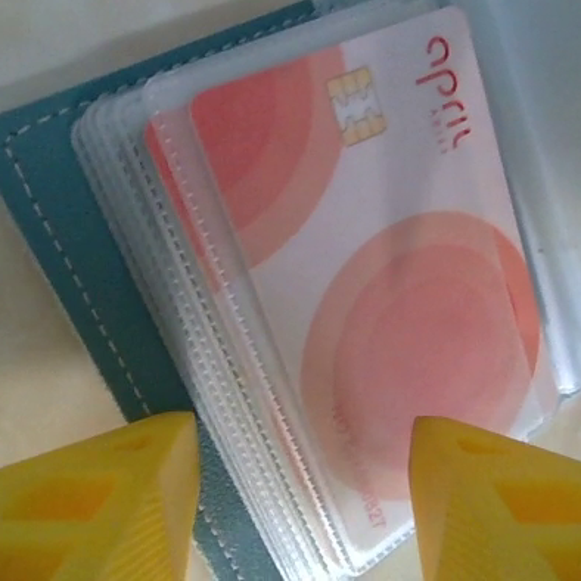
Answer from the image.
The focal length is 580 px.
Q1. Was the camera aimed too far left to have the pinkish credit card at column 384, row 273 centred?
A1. yes

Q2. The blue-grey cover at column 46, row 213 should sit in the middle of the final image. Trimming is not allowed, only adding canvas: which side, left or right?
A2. left

